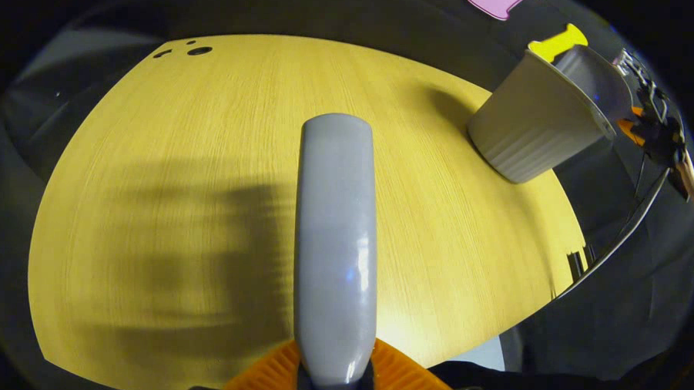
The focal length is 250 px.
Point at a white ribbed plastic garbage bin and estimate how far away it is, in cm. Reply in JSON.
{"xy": [534, 134], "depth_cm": 23.9}
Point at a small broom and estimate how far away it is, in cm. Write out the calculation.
Location: (335, 246)
Opposite edges: (295, 307), (376, 307)
Size in the image = 376 − 295 = 81 px
Real size ≈ 3.2 cm
Depth = focal length × real size ÷ size in the image = 250 × 3.2 ÷ 81 = 9.9 cm
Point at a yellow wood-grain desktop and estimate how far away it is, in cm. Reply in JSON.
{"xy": [168, 176], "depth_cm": 19.1}
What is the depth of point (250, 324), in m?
0.167
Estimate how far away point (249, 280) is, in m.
0.180
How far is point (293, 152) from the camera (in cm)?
24.2
